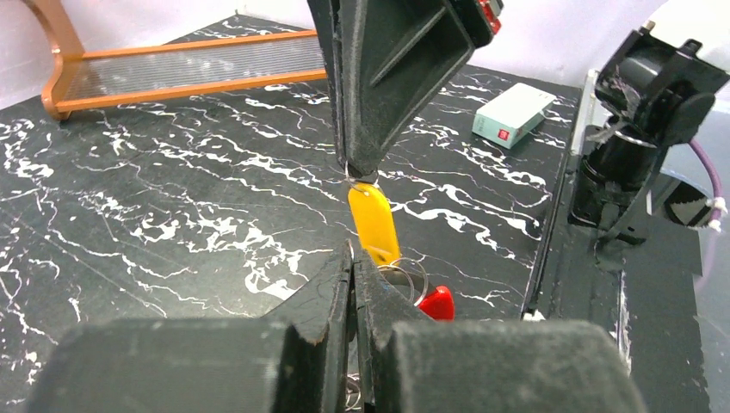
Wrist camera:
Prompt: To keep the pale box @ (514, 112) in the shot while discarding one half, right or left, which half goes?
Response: left

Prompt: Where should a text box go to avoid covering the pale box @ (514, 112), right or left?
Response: left

